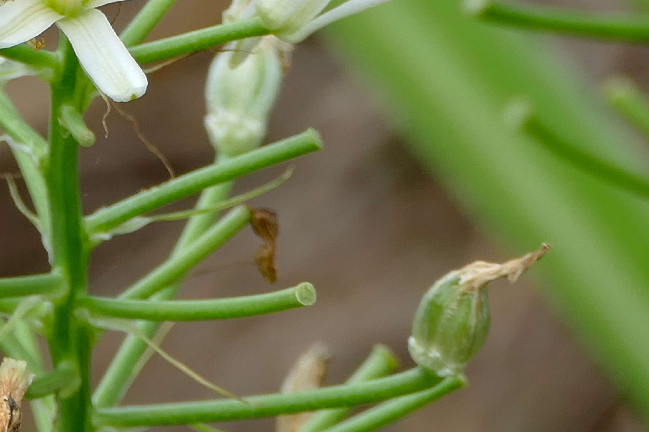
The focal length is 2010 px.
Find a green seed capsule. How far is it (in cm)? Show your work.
Position in the image: (460, 314)
Edges: (417, 364), (543, 246)
Size in pixels = sqrt((543 - 417)**2 + (364 - 246)**2) = 173 px
Real size ~ 1.1 cm
Depth = focal length * real size / size in pixels = 2010 * 1.1 / 173 = 12.8 cm
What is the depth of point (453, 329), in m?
0.123
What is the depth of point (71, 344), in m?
0.129
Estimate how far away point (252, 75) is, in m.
0.141
